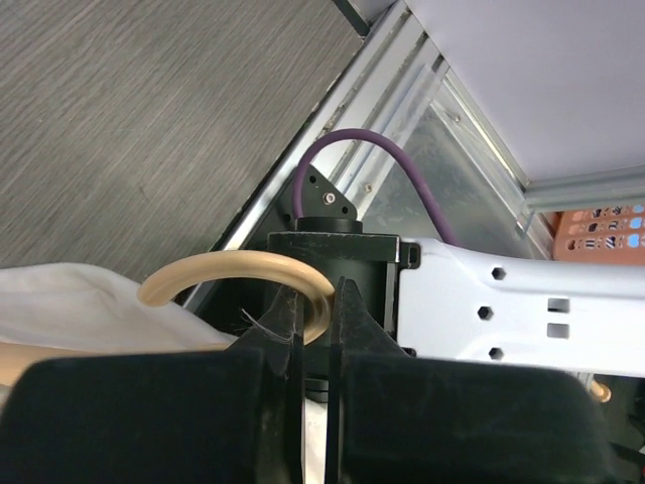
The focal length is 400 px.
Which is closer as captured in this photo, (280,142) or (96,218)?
(96,218)

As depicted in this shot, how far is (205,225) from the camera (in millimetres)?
283

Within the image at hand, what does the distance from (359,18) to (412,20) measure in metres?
0.06

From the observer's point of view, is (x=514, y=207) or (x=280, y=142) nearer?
(x=280, y=142)

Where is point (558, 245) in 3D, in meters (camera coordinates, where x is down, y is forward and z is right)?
(0.002, 0.534, 0.322)

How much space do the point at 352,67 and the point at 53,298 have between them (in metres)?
0.30

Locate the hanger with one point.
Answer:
[222,267]

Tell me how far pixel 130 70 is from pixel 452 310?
9.74 inches

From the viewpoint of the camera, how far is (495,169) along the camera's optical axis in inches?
18.80

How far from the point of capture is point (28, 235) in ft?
0.74

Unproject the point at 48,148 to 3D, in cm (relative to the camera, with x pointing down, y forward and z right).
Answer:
(-5.7, 23.2, -16.3)

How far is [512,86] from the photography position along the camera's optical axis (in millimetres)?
415

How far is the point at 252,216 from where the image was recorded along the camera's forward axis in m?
0.30

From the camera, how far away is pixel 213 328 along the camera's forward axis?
0.27 metres

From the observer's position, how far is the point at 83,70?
24.2cm

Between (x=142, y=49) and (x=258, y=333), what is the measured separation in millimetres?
250

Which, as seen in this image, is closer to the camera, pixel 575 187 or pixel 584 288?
pixel 584 288

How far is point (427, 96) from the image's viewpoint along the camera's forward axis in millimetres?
410
